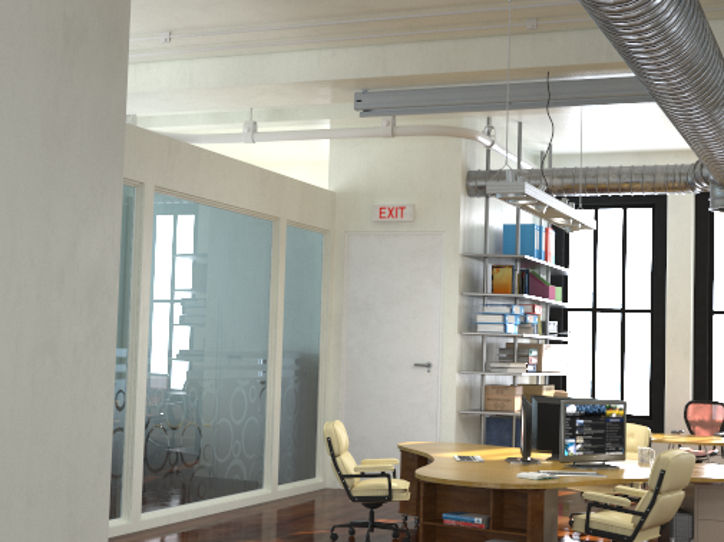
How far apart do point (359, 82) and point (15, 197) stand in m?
5.75

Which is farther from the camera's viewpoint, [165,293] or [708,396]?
[708,396]

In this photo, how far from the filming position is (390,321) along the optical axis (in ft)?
49.1

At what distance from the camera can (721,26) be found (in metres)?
10.7

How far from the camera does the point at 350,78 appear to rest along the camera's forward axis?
11803 millimetres

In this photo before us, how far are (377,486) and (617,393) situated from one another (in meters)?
13.6

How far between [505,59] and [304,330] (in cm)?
457

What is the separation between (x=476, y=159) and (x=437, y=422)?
316 cm

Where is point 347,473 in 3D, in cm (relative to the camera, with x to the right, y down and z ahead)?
(-13, 171, 1080)

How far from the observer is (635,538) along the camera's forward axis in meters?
9.22

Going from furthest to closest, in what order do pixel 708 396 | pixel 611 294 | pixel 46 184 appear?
pixel 611 294, pixel 708 396, pixel 46 184

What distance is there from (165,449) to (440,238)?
469 centimetres

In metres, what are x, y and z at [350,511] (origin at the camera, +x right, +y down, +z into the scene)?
(-0.13, 2.44, 13.02)

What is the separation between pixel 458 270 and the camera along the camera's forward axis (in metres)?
14.7

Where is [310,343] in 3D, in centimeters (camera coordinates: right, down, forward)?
(-61, 84, 1477)

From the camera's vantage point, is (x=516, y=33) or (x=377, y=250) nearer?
(x=516, y=33)

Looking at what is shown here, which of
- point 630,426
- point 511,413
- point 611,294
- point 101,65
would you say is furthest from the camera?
point 611,294

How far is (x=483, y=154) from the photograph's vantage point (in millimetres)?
15674

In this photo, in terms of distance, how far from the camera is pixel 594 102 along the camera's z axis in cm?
1154

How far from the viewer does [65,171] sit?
7.13m

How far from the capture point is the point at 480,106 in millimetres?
11894

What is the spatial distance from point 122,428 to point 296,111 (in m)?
5.37

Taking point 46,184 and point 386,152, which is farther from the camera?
point 386,152
